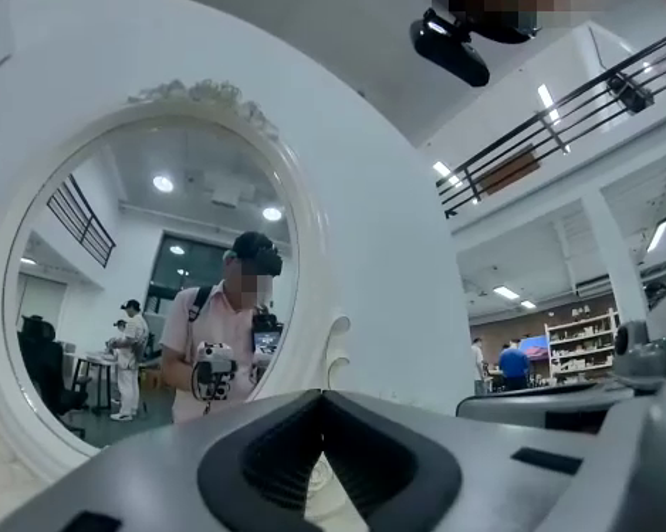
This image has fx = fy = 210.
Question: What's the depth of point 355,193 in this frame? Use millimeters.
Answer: About 508 mm.

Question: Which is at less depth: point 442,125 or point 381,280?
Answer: That would be point 381,280.

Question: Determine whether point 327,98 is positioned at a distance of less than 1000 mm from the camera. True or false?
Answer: True

